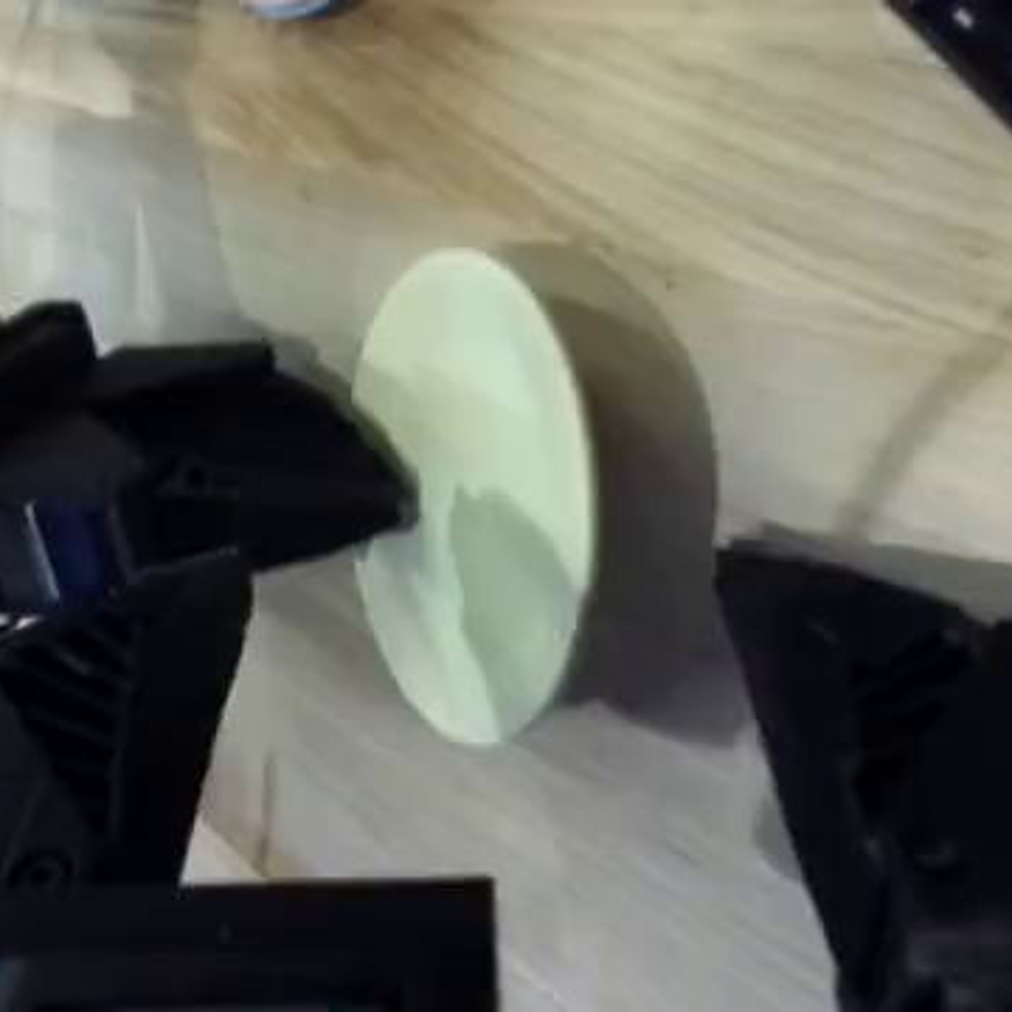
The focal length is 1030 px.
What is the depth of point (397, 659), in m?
0.273
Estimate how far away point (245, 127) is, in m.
0.315
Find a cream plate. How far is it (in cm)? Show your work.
Pixel: (473, 586)
Edge pixels: (473, 251), (481, 743)
Span in the image = √((481 - 473)² + (743 - 251)²) = 492 px
Physical span ≈ 11.4 cm
Distance = focal length × physical span / span in the image = 1030 × 11.4 / 492 = 23.9 cm
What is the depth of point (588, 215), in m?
0.237
